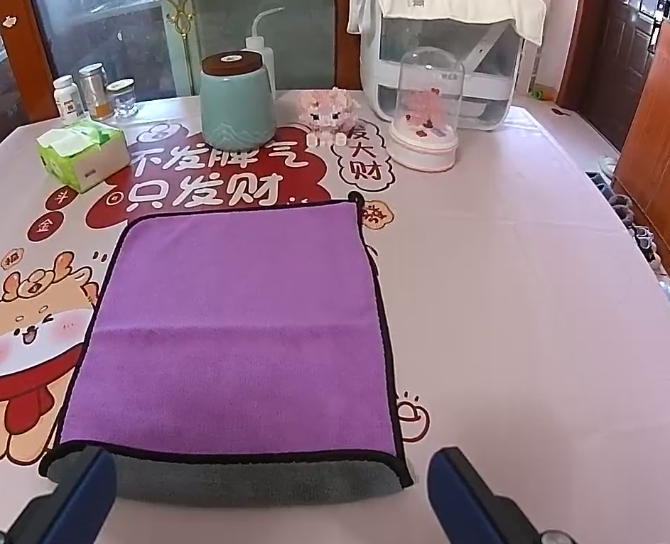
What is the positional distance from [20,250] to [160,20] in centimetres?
54.3

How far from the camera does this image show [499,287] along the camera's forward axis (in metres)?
0.460

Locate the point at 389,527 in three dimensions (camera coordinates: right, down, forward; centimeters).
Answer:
(4.6, 18.5, 28.0)

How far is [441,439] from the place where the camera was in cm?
33.3

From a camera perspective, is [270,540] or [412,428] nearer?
[270,540]

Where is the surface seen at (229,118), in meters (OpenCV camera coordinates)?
(-0.144, -0.223, 0.586)

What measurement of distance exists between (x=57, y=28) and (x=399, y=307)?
86.9 cm

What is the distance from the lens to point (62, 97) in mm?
695

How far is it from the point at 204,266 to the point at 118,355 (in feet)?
0.441

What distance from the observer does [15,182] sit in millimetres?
591

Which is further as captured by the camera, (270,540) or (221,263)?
(221,263)

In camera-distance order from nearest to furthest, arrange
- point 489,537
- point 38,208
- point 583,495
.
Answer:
point 489,537
point 583,495
point 38,208

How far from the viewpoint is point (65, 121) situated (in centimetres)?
73.0

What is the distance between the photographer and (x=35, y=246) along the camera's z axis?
1.561 feet

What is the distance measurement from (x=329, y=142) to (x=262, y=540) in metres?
0.553

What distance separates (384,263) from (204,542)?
0.329 metres

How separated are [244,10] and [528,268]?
689mm

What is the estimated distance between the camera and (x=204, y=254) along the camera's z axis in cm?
46.1

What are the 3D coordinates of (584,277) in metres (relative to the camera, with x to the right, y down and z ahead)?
(0.316, -0.004, 0.485)

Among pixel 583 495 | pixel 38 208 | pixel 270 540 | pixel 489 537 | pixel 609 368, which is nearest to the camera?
pixel 489 537

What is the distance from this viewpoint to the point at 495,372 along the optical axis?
0.383 m

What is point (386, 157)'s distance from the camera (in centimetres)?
63.4

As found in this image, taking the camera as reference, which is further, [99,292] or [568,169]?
[568,169]
